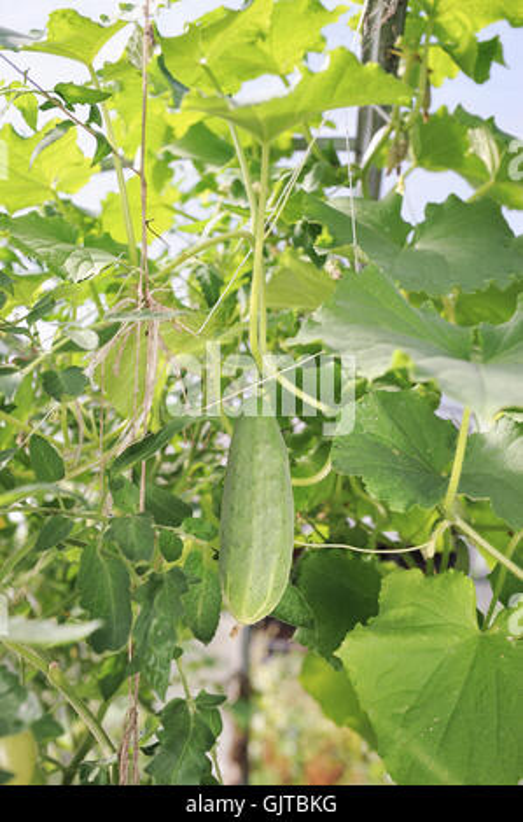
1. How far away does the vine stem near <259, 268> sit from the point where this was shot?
82.7 cm
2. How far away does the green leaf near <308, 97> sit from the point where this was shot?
78.8 cm
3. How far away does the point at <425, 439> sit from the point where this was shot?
103.1 cm
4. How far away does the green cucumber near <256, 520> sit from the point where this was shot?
82.1 cm
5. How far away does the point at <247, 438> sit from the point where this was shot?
83.8 cm
